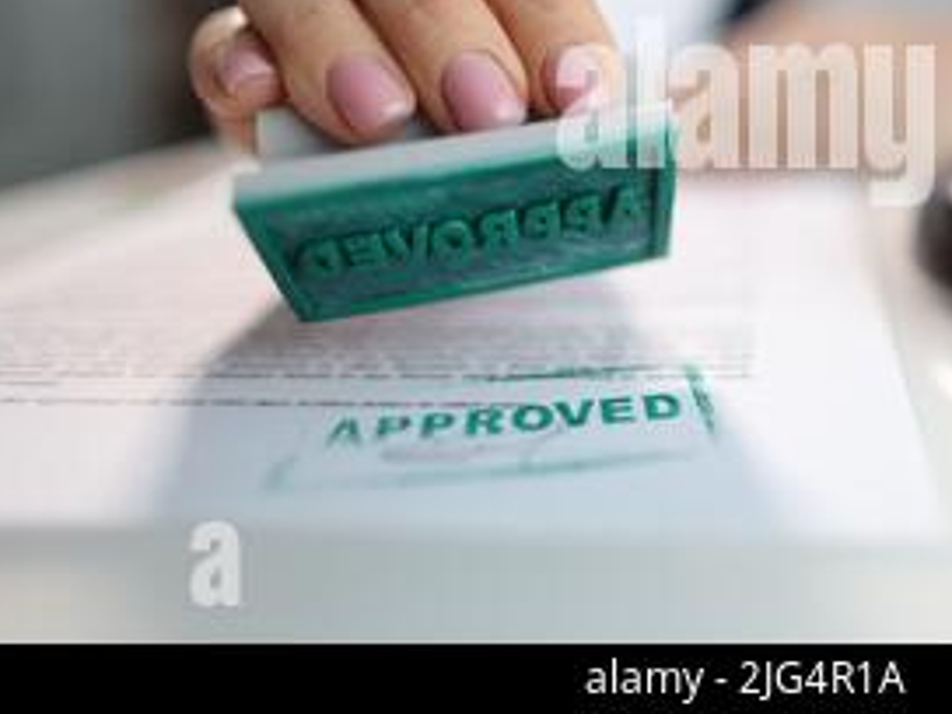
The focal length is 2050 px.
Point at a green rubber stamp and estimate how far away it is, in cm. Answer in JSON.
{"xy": [456, 208], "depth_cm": 35.4}
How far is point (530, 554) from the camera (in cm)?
31.0
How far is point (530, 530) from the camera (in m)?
0.314
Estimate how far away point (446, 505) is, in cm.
31.9
